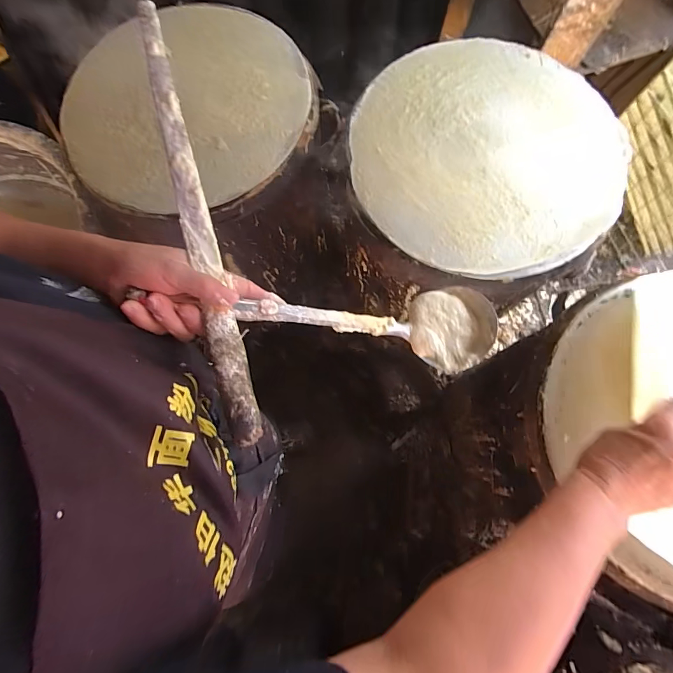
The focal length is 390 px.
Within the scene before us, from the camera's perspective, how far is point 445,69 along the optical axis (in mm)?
555

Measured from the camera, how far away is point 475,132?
20.75 inches

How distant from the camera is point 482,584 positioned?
0.273 m

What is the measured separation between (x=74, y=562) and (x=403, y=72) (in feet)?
2.143

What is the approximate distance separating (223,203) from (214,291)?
28.0 cm

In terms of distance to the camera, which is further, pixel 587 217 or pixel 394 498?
pixel 394 498

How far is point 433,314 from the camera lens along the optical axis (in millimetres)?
438

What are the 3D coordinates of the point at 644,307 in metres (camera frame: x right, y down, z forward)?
(0.387, -0.036, 0.484)

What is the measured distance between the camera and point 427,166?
51.6 centimetres

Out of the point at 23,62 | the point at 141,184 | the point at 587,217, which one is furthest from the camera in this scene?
the point at 23,62

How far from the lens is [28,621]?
0.171 meters

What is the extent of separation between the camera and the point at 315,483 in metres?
1.257

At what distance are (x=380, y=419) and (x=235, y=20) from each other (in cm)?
106.6

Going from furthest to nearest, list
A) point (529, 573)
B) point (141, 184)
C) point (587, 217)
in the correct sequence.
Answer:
point (141, 184)
point (587, 217)
point (529, 573)

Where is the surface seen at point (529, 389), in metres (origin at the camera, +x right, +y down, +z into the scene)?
(0.252, 0.069, 0.509)

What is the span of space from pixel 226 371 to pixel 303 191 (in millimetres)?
416

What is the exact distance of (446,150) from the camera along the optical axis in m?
0.520

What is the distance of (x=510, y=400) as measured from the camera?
557 mm

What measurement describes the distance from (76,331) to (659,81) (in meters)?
1.455

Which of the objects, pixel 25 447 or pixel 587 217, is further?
pixel 587 217

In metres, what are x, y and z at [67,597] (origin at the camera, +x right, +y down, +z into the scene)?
(-0.127, 0.123, 0.188)

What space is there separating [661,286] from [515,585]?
0.424m

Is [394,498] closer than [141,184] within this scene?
No
